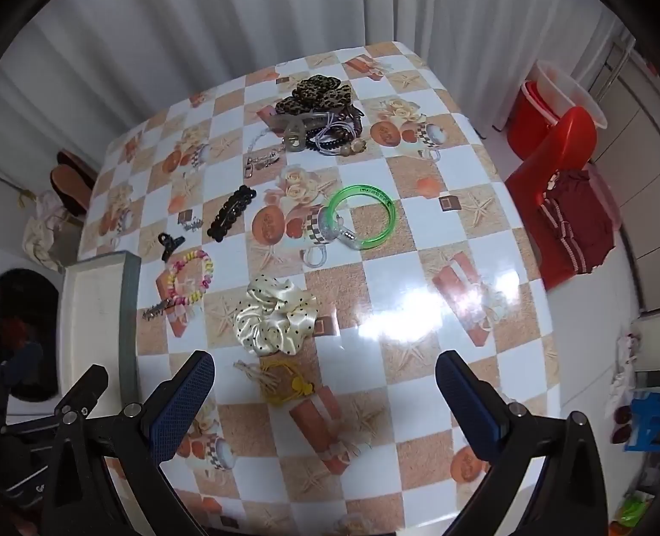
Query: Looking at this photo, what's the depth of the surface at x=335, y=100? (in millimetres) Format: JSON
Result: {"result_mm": 304}
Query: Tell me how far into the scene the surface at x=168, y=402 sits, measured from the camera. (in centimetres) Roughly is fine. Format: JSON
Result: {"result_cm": 7}
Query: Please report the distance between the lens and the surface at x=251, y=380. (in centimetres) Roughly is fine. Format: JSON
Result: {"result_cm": 26}
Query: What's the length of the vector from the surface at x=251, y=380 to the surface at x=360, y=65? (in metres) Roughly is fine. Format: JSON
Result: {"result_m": 0.55}
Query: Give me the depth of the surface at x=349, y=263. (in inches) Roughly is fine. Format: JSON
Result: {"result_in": 11}
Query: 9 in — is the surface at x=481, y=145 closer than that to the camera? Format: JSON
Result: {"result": false}
